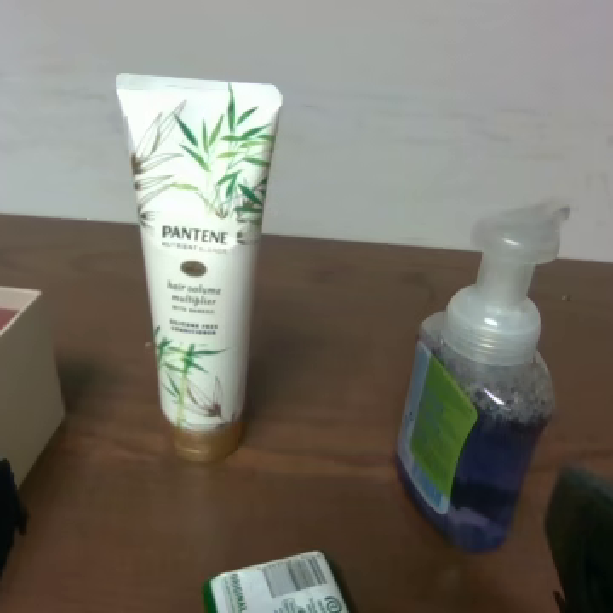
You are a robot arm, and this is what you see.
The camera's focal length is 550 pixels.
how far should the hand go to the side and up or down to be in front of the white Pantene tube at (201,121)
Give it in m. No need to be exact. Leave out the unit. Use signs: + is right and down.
-0.03, -0.04
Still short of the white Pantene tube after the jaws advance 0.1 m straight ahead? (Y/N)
Y
